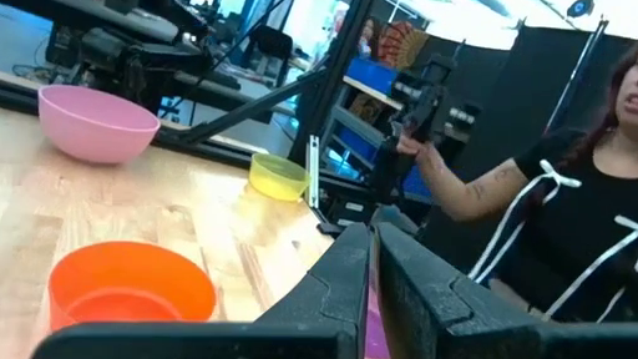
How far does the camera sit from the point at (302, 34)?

445.1 cm.

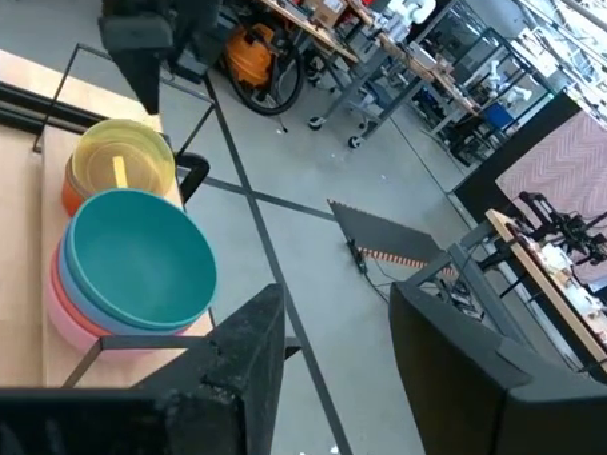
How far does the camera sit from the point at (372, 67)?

353.0 cm.

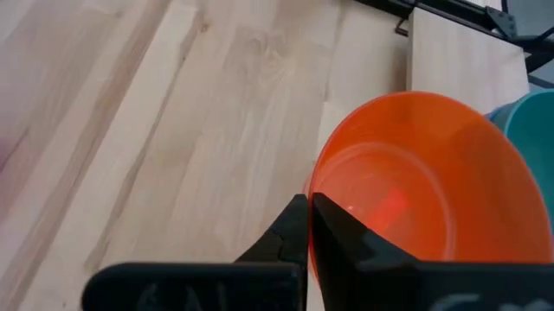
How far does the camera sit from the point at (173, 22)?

36.9 cm.

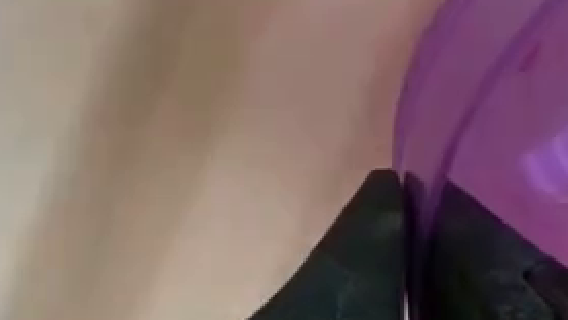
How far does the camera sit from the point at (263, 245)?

12.8 cm.

